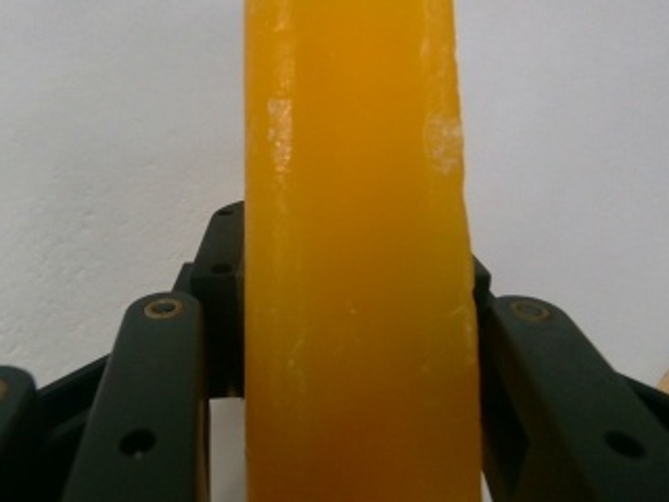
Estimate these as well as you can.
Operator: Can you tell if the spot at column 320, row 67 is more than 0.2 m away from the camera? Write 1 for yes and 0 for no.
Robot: 0
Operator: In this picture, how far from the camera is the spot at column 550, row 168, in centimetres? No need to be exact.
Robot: Approximately 15 cm.
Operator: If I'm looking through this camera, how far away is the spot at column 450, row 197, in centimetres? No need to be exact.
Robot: About 7 cm from the camera.
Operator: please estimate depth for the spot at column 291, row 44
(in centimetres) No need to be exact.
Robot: I'd estimate 7 cm.
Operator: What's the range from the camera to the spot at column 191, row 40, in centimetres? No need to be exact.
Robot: The spot at column 191, row 40 sits about 14 cm away.
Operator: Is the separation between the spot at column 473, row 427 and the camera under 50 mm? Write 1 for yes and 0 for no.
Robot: 0
